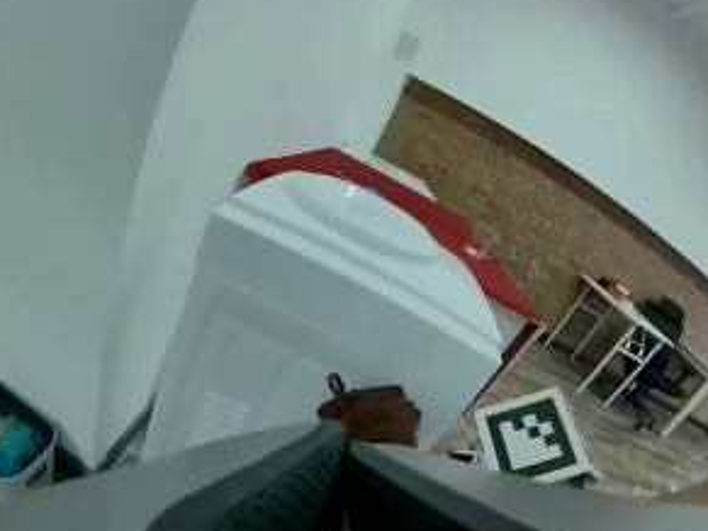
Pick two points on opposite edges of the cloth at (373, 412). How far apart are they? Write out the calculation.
Real size ≈ 9.0 cm
Edges: (320, 407), (419, 418)
Size in pixels = √((419 - 320)² + (418 - 407)²) = 100 px
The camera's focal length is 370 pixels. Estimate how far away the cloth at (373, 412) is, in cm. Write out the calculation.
Distance = focal length × real size / size in pixels = 370 × 9.0 / 100 = 33.3 cm
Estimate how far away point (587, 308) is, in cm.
292.3
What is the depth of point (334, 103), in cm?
136.6
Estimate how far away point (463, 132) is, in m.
2.631
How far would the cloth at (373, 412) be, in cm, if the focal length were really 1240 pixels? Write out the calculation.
Distance = focal length × real size / size in pixels = 1240 × 9.0 / 100 = 111.6 cm
